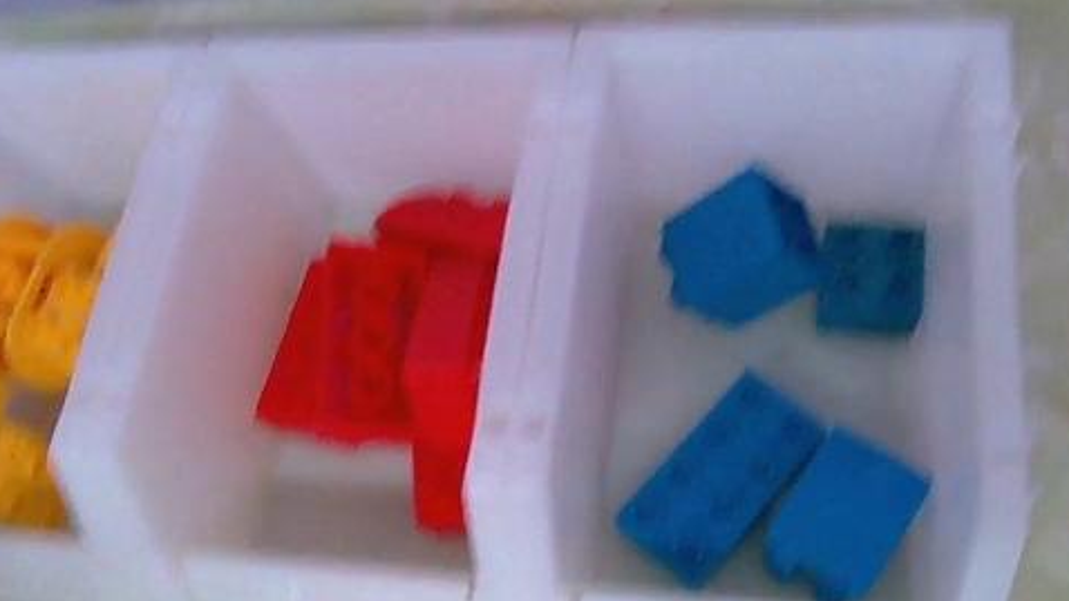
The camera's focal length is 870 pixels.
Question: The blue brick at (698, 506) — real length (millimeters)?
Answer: around 64 millimeters

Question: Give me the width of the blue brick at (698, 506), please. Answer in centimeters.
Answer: around 3.2 centimeters

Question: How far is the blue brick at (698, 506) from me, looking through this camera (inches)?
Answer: around 10.3 inches

